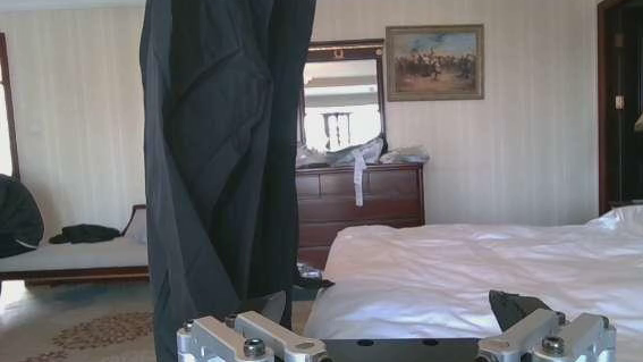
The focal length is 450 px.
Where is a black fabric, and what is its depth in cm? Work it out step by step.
Position in the image: (20, 220)
Edge pixels: (22, 184), (22, 252)
Span in pixels = 252 - 184 = 68 px
True span ~ 48.1 cm
Depth = focal length * true span / span in pixels = 450 * 48.1 / 68 = 318.3 cm
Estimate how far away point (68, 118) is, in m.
3.748
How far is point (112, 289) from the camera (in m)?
3.521
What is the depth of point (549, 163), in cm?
384.3
